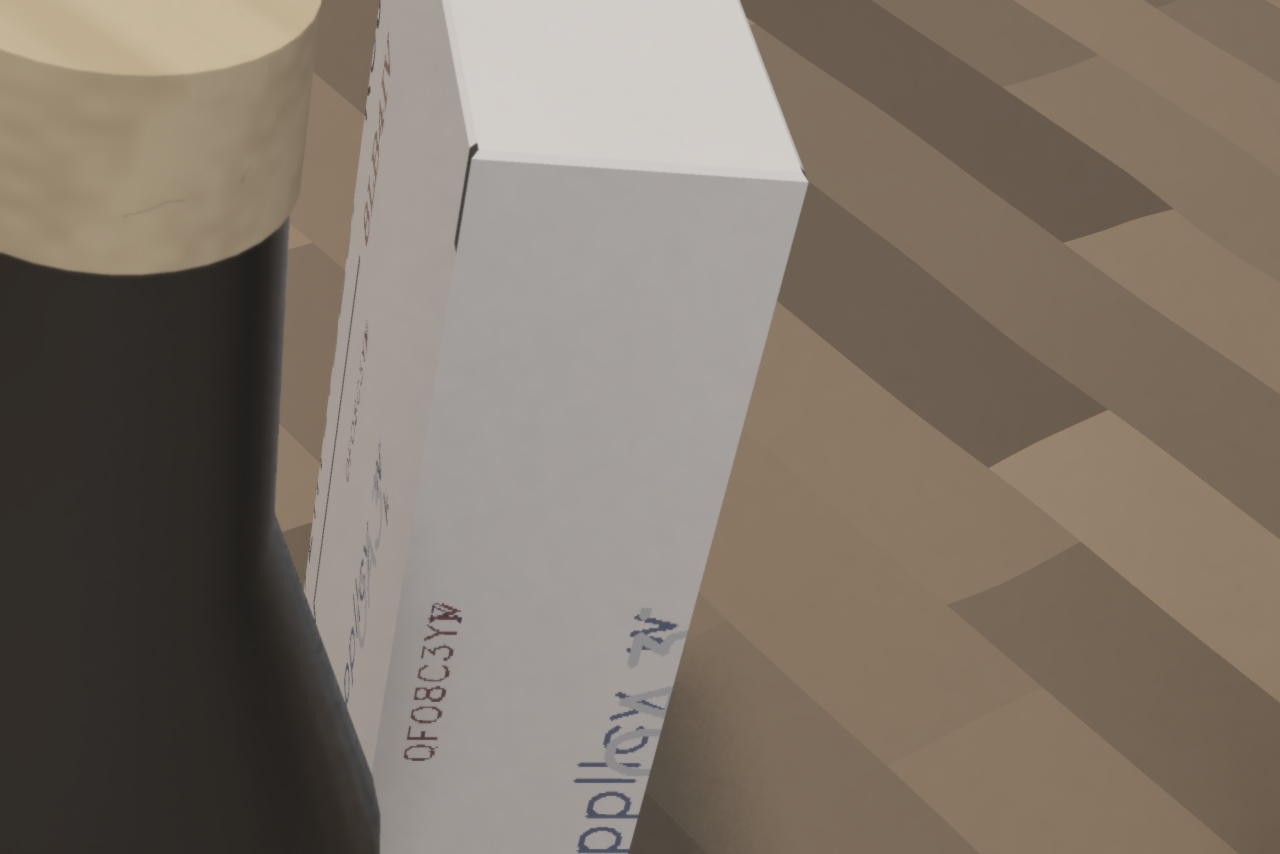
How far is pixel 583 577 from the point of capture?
31.5 centimetres

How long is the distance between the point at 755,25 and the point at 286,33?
1.697 ft

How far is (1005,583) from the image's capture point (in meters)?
0.50

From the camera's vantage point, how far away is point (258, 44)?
0.555 feet

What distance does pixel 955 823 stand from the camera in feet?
1.46

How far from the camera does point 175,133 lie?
0.17 meters

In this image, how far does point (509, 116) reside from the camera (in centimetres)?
27.7

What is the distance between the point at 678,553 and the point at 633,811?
0.169 feet

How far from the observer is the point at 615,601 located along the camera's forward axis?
12.54 inches

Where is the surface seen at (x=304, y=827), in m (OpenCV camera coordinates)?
(-0.031, 0.037, 0.216)

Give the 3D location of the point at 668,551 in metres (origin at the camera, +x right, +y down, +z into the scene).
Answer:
(0.004, 0.017, 0.314)

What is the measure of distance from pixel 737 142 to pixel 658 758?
188 mm

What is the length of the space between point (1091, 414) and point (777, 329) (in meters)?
0.08

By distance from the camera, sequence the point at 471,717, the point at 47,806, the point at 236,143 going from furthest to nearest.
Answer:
the point at 471,717
the point at 47,806
the point at 236,143

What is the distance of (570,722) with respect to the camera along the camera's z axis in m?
0.33

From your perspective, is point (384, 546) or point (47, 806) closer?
point (47, 806)

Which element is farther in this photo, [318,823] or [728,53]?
[728,53]

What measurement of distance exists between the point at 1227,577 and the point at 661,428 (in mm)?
254

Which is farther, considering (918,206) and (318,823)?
(918,206)

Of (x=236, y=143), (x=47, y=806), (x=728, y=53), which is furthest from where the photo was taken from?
(x=728, y=53)

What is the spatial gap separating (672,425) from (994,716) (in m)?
0.19

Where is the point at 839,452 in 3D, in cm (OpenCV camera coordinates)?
(4.5, 0.6, 52.7)

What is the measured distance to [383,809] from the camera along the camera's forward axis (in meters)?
0.34
